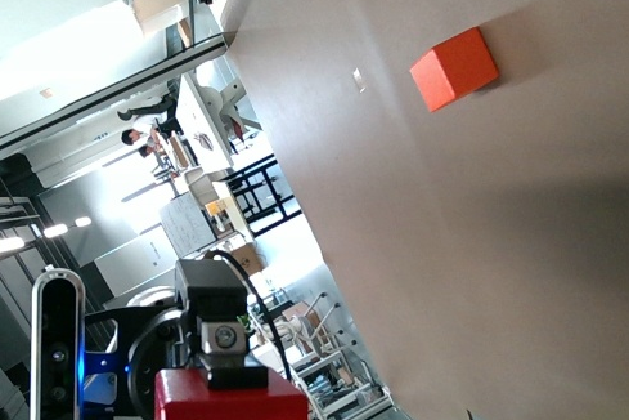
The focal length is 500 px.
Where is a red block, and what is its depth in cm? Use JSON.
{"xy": [455, 66], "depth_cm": 42.9}
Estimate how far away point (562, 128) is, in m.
0.401
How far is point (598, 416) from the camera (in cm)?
54.6
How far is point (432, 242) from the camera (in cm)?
72.1
